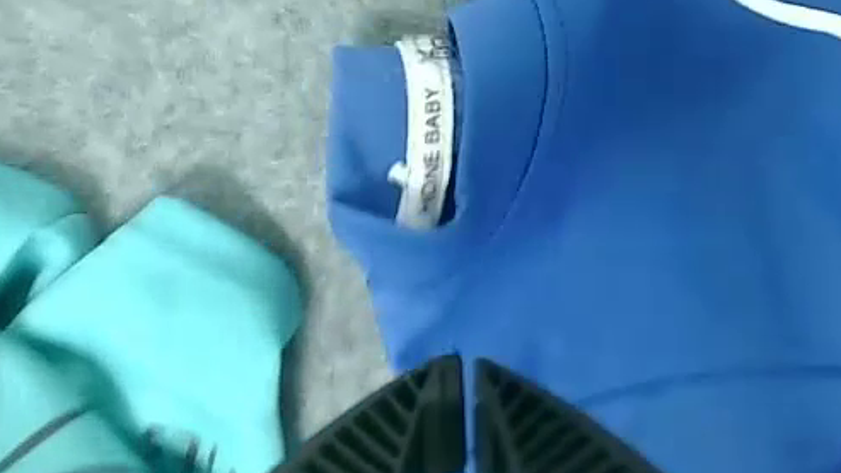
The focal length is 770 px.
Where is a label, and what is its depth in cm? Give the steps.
Position in the image: (425, 173)
Endpoints: (418, 228), (428, 37)
Apparent size = sqrt((428 - 418)^2 + (228 - 37)^2) = 191 px
Real size: about 4.8 cm
Depth = focal length * real size / apparent size = 770 * 4.8 / 191 = 19.4 cm
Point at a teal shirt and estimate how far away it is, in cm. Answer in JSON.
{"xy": [121, 356], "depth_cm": 19.8}
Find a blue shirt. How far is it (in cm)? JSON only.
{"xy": [751, 219], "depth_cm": 19.4}
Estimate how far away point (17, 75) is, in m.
0.216
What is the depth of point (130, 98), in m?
0.215
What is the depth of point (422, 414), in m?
0.117
